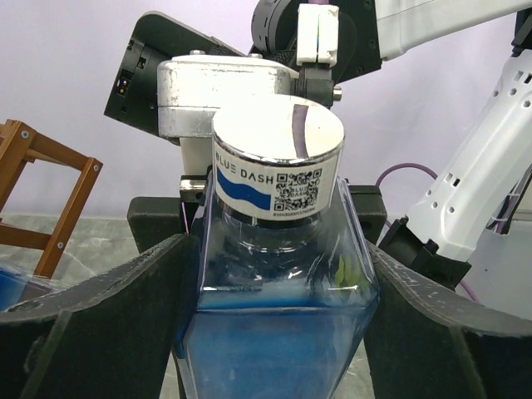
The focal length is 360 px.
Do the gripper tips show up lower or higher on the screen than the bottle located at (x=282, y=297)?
Higher.

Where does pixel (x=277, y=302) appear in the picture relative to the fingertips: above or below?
Below.

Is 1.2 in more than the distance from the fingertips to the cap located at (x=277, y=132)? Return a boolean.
False

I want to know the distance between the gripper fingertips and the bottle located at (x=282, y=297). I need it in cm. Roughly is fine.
About 5 cm.

